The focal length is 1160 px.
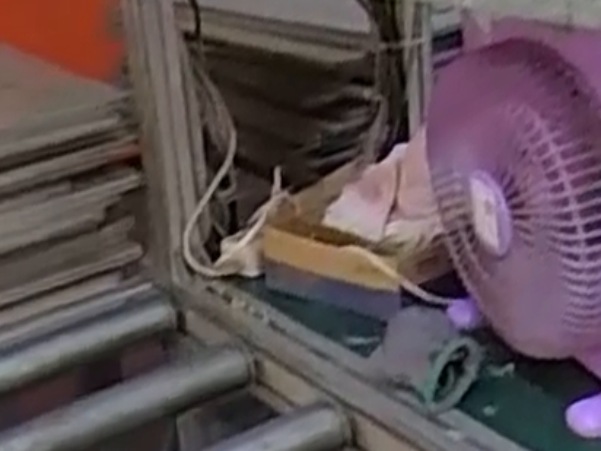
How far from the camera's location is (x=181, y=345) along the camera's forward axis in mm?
1274

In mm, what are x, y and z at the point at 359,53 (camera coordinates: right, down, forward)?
(74, -217, 1485)

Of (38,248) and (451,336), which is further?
(38,248)

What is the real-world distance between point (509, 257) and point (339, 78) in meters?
0.631

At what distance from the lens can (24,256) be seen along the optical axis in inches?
49.26

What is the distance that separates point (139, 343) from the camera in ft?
4.161

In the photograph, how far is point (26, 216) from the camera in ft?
4.049

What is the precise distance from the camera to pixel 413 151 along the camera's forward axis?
1292mm

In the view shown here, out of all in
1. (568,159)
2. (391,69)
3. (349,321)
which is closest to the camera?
(568,159)

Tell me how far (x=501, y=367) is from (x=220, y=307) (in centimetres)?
31.3

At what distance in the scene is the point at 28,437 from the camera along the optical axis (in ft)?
3.409

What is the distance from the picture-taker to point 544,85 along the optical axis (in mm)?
914

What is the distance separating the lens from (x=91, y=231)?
130.5cm

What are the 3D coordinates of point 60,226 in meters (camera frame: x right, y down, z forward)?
(-0.265, 0.001, 1.273)

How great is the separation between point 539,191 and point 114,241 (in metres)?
0.574

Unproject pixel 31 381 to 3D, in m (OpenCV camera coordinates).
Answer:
(-0.281, 0.163, 1.199)

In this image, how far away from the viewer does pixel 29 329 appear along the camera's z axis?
125.7cm

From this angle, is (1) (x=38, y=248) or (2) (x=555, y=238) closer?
(2) (x=555, y=238)

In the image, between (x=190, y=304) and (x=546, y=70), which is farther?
(x=190, y=304)

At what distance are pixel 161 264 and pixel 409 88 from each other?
0.397 m

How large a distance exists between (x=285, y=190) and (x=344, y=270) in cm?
25.0

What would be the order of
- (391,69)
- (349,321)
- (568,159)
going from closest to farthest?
(568,159)
(349,321)
(391,69)

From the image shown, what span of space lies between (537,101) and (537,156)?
46mm
